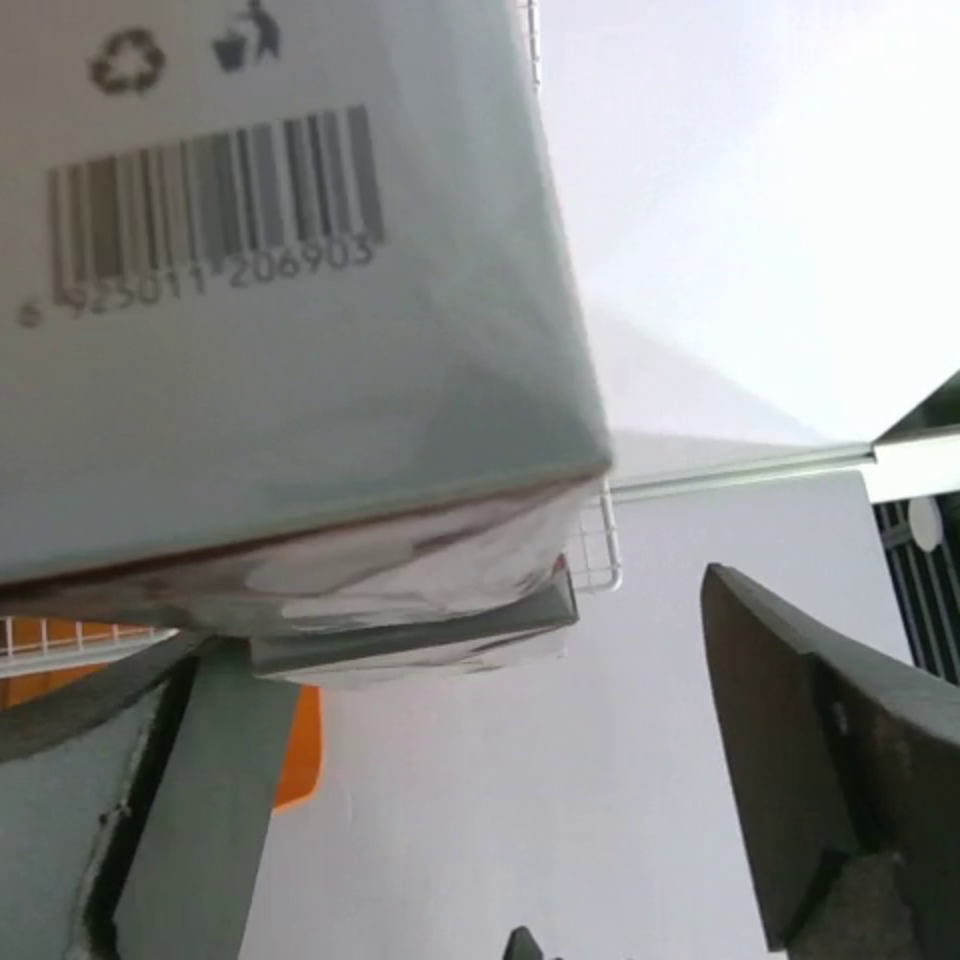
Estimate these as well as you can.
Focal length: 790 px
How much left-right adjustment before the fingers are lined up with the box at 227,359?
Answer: left 18 millimetres
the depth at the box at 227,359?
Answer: ~55 millimetres
